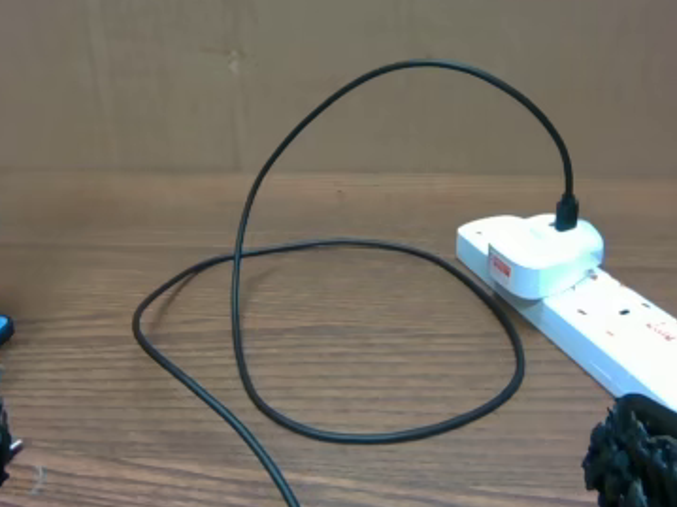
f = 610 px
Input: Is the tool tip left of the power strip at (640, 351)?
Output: yes
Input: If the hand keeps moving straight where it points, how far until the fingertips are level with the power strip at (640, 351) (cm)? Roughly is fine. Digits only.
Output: 20
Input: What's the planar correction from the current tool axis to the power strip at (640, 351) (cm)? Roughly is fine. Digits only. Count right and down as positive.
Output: [18, 14]
